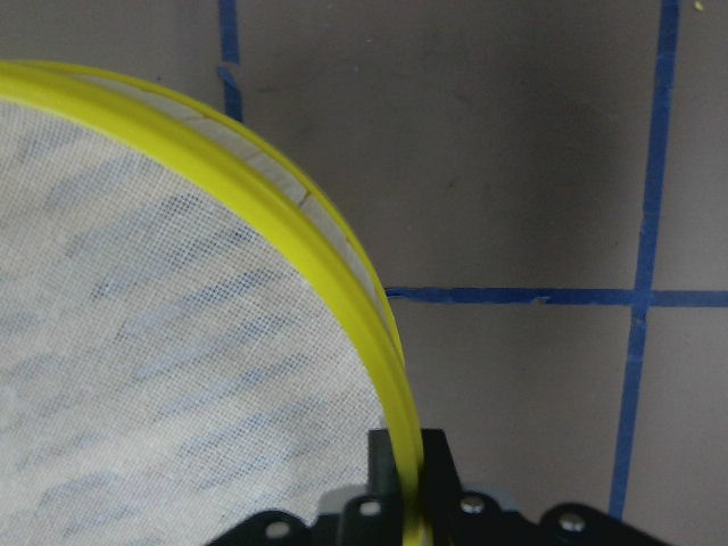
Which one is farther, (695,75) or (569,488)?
(569,488)

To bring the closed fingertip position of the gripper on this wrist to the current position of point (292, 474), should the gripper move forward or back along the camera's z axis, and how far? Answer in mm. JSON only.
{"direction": "forward", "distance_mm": 22}

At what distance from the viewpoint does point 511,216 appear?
307mm

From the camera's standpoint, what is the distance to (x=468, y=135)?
0.298m

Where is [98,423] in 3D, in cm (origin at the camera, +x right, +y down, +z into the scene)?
(-9.3, 5.2, 18.3)

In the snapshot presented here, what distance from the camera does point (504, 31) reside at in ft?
0.932

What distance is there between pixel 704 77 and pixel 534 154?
97 millimetres

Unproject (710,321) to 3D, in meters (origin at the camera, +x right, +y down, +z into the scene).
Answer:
(0.205, 0.029, 0.314)

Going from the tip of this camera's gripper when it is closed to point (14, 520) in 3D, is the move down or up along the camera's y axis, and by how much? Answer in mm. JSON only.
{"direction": "down", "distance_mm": 31}

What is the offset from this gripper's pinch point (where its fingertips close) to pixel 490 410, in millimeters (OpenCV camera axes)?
(67, 29, 176)

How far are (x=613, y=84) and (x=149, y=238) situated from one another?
0.832 feet

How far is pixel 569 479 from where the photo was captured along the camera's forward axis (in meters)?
0.344

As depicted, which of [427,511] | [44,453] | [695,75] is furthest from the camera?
[695,75]

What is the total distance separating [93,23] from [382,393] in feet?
0.929

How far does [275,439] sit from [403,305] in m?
0.158

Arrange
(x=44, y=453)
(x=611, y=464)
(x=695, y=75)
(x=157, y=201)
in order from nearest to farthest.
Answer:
(x=157, y=201)
(x=44, y=453)
(x=695, y=75)
(x=611, y=464)

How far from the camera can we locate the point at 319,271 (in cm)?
12.7

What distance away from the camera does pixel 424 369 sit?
33.3 cm

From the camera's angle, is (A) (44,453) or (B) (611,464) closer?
(A) (44,453)

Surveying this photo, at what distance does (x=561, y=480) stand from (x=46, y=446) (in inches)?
11.72

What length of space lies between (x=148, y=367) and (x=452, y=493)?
0.111 meters

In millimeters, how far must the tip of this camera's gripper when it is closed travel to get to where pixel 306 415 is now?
37

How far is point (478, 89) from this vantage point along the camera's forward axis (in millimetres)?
292

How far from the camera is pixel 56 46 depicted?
0.987 feet

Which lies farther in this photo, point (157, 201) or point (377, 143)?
point (377, 143)

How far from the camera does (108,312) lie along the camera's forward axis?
0.173 meters

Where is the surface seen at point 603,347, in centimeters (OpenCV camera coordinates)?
(14.4, 4.5, 32.2)
